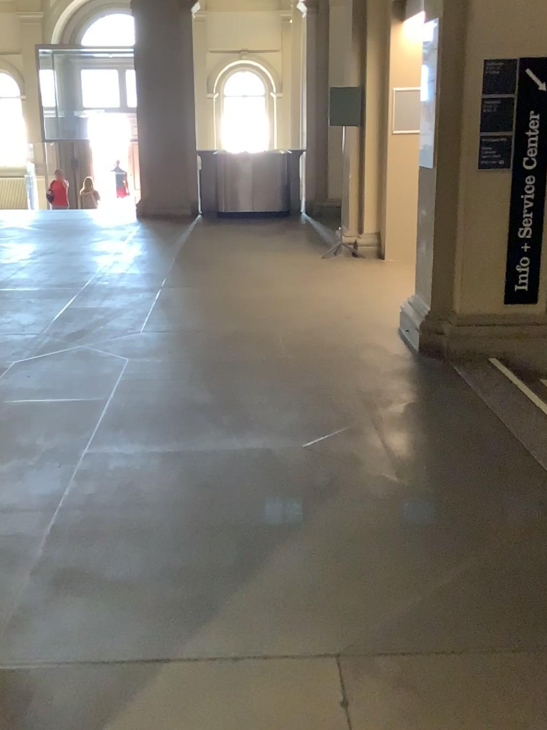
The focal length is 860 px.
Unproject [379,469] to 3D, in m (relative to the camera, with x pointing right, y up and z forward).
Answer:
(0.46, -0.46, 3.78)

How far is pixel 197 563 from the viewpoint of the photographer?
3.04 meters

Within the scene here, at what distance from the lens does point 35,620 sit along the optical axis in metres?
2.70

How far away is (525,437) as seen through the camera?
13.6 feet

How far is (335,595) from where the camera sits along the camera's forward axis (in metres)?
2.83

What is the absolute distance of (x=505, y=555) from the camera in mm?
3071

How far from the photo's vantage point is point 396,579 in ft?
9.59

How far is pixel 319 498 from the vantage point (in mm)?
3520

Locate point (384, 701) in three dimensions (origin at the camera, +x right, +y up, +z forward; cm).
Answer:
(29, -89, 234)

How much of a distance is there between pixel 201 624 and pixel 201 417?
1.84 meters

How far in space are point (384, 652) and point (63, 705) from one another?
902mm

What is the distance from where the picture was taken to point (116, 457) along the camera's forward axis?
3947mm

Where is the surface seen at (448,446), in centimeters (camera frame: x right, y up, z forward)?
(82, -37, 405)

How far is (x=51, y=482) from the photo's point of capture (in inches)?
145
